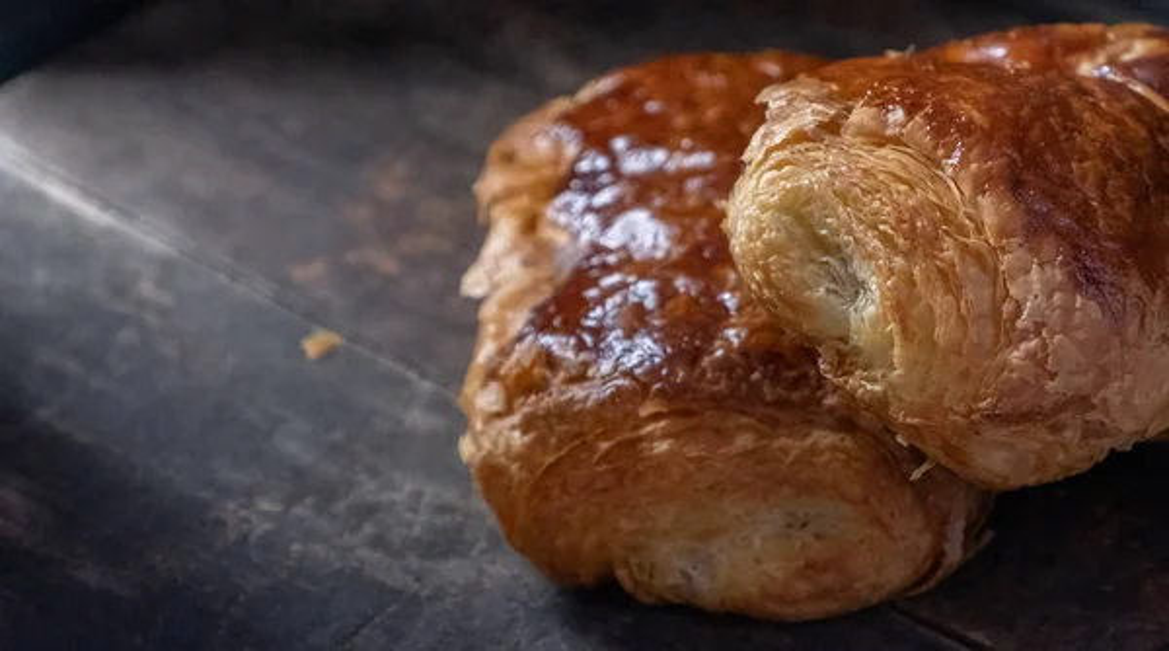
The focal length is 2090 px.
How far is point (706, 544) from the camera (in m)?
0.347
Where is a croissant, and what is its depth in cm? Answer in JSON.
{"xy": [675, 373], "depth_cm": 34.0}
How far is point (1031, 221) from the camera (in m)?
0.302
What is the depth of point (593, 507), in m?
0.345
